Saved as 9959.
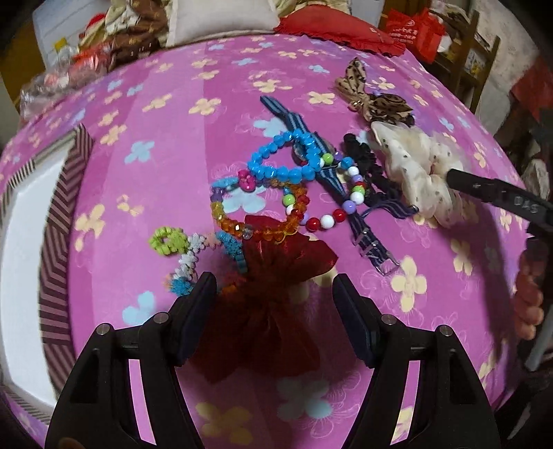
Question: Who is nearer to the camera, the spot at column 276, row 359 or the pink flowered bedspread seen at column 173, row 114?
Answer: the spot at column 276, row 359

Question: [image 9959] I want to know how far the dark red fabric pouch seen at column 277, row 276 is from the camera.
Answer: 12.3 centimeters

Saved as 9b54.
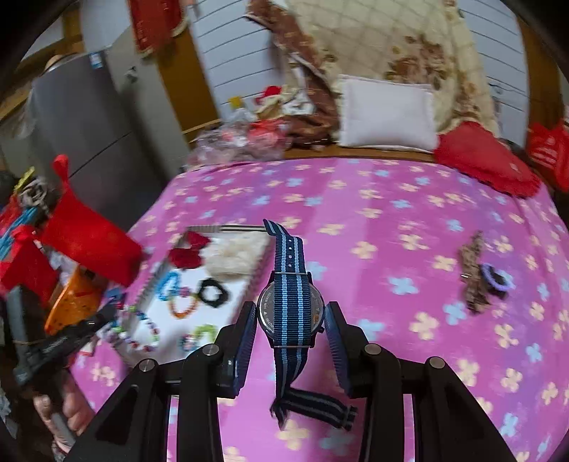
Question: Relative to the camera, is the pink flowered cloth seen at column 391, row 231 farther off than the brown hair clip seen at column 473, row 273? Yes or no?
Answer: yes

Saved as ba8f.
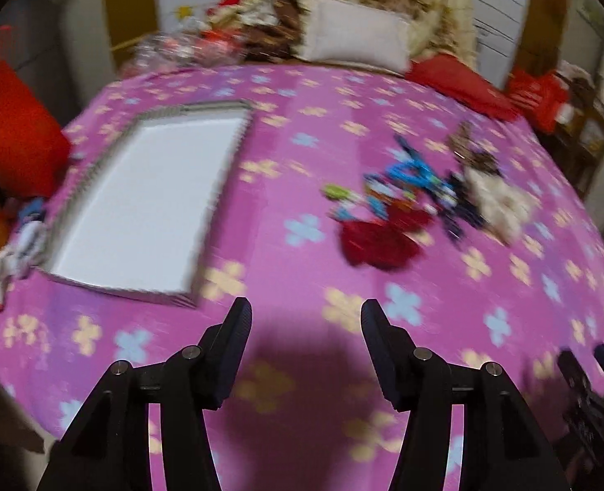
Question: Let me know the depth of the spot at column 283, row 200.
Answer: 27.4 centimeters

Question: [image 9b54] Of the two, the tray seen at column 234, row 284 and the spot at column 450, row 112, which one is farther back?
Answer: the spot at column 450, row 112

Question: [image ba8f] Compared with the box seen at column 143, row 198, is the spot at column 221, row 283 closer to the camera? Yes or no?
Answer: yes

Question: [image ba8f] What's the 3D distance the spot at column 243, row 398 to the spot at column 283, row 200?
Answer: 20.0 centimeters

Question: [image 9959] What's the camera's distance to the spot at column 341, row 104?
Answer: 23.5 centimeters

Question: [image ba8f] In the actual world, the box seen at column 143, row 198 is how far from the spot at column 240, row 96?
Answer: 30.7 centimeters

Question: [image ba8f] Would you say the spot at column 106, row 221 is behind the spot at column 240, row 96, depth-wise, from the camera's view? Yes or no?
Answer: no

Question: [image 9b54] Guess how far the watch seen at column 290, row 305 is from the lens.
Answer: 10.9 centimeters

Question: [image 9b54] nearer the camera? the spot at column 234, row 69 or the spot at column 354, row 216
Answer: the spot at column 354, row 216

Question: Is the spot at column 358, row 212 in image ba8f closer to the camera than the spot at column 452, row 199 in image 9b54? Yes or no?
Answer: yes

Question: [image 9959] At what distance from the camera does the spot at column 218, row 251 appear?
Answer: 14.3 centimeters

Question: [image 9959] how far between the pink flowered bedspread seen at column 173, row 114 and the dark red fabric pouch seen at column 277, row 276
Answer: 22.6 centimeters

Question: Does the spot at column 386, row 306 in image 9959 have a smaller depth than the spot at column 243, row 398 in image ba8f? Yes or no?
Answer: yes

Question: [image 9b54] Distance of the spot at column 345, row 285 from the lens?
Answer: 32.7 centimeters

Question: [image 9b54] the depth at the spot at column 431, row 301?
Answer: 26.7 centimeters

